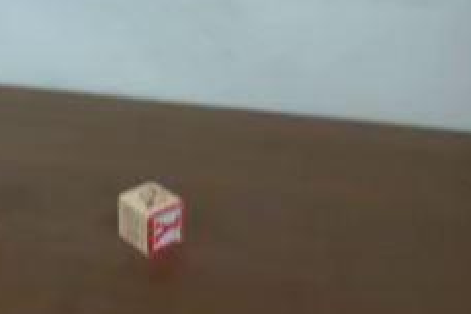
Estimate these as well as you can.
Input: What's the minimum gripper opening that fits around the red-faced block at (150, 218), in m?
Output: approx. 0.042 m
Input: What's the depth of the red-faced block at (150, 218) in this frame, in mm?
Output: approx. 408 mm
